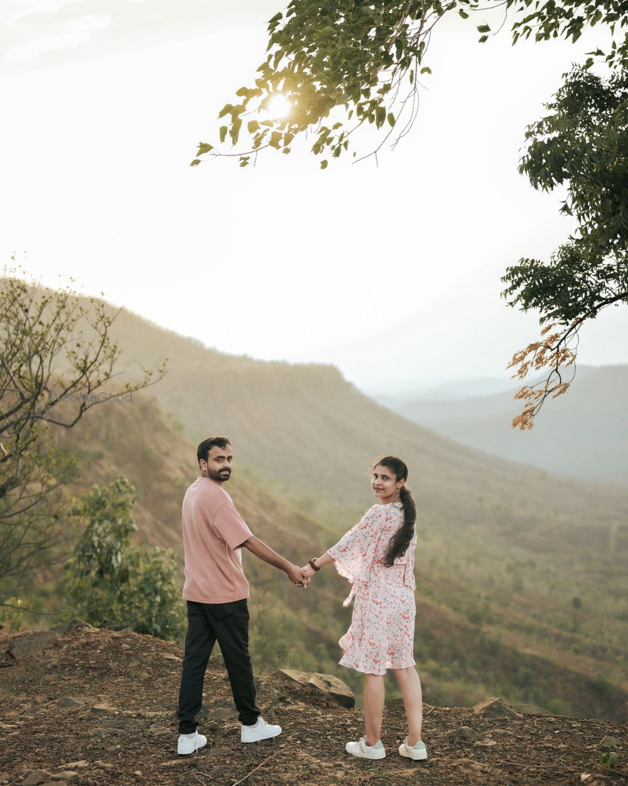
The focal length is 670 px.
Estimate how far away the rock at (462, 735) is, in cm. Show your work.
Endpoints: (448, 735), (480, 738)
Real size ≈ 22.8 cm
Size in the image = √((480 − 448)² + (738 − 735)²) = 32 px
Depth = focal length × real size ÷ size in the image = 670 × 22.8 ÷ 32 = 477.4 cm
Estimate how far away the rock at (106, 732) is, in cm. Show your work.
Endpoints: (93, 735), (122, 729)
Real size ≈ 20.6 cm
Size in the image = √((122 − 93)² + (735 − 729)²) = 30 px
Depth = focal length × real size ÷ size in the image = 670 × 20.6 ÷ 30 = 460.1 cm
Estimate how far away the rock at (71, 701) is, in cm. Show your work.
Endpoints: (57, 702), (81, 701)
Real size ≈ 18.8 cm
Size in the image = √((81 − 57)² + (702 − 701)²) = 24 px
Depth = focal length × real size ÷ size in the image = 670 × 18.8 ÷ 24 = 524.8 cm
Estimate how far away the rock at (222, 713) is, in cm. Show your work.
Endpoints: (208, 714), (237, 713)
Real size ≈ 21.7 cm
Size in the image = √((237 − 208)² + (714 − 713)²) = 29 px
Depth = focal length × real size ÷ size in the image = 670 × 21.7 ÷ 29 = 501.3 cm
